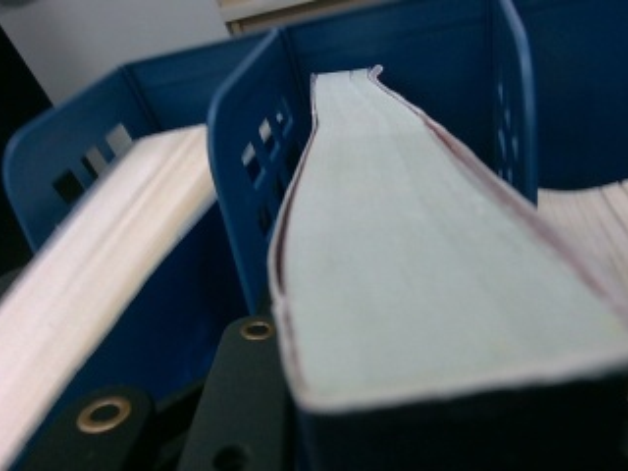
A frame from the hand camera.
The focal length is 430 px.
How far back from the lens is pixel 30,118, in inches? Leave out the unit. 50.2
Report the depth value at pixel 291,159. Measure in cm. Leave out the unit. 17.5
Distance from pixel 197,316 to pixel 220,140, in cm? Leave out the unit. 6.2
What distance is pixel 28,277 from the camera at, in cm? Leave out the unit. 13.2
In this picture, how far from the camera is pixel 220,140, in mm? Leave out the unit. 124
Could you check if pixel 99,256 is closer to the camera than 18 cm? Yes
